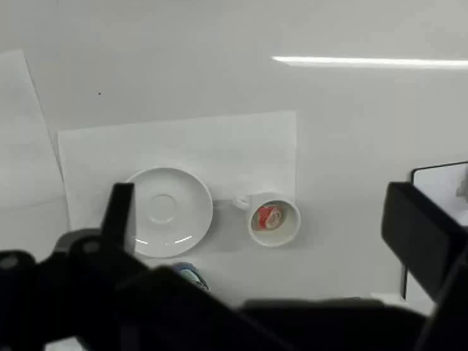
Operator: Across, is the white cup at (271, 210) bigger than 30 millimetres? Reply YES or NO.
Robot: YES
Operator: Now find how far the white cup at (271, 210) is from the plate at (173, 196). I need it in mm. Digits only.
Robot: 119
